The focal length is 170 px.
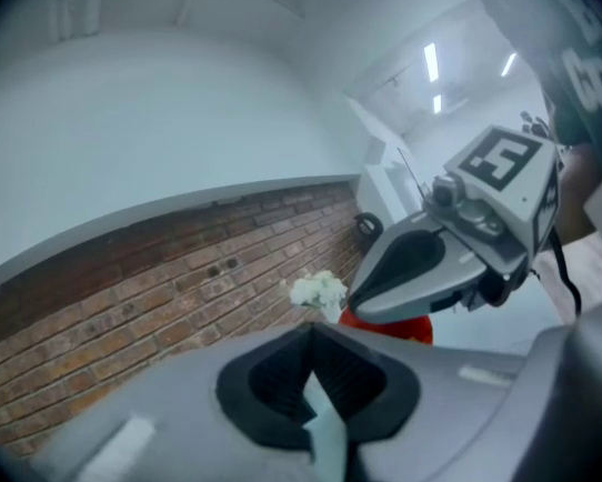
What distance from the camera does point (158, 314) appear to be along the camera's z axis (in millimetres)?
388

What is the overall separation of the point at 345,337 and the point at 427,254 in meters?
0.100

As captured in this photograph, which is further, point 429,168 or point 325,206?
point 429,168

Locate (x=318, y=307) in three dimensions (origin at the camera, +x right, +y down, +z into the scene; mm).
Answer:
(48, 184, 446)

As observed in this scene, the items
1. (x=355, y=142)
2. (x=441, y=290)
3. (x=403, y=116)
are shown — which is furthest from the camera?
(x=403, y=116)

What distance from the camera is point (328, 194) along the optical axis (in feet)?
3.584

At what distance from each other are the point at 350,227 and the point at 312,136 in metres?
0.661

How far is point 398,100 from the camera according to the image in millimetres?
2712

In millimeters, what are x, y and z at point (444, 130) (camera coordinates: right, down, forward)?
(3872, -2994, 3155)

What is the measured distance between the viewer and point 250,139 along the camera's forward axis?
641mm

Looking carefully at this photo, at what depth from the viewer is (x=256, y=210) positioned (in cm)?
71.4

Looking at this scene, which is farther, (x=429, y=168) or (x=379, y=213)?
(x=429, y=168)

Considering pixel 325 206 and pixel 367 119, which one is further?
pixel 367 119

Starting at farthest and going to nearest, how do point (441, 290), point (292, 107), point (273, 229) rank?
point (292, 107)
point (273, 229)
point (441, 290)

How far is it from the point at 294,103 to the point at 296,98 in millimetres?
112

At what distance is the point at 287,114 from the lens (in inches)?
34.39

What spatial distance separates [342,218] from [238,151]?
30.46 inches

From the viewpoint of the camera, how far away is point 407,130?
12.204 feet

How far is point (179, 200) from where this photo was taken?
445 mm

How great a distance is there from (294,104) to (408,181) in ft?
7.923

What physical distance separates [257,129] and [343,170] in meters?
0.620

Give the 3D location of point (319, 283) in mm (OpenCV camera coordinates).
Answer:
(51, 120, 458)

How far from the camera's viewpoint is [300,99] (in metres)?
1.062
